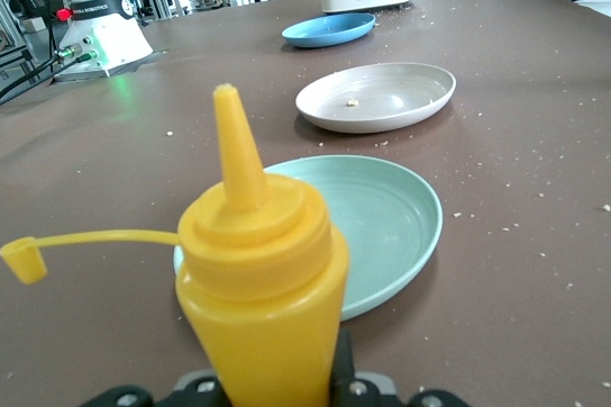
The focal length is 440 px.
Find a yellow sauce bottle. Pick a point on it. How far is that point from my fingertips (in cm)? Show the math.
Where the fingertips would meet: pixel (296, 356), depth: about 16.4 cm
Yellow sauce bottle: pixel (263, 271), depth: about 8.3 cm
Forward = object depth - fingertip depth = 8.3 - 16.4 = -8.1 cm
Right of the fingertips: about -0.1 cm
Down from the fingertips: about -4.6 cm
Distance = sqrt(forward^2 + right^2 + down^2) = sqrt((-8.1)^2 + (-0.1)^2 + (-4.6)^2) = 9.3 cm
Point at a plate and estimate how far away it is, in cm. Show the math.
Pixel: (383, 97)
Edge pixels: (298, 109), (455, 86)
Apparent size = sqrt((455 - 298)^2 + (109 - 86)^2) = 159 px
Real size: about 19.0 cm
Distance = focal length * real size / apparent size = 440 * 19.0 / 159 = 52.6 cm
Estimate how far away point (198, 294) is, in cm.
9.0
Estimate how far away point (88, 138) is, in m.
0.64
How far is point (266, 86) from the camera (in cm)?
71.4
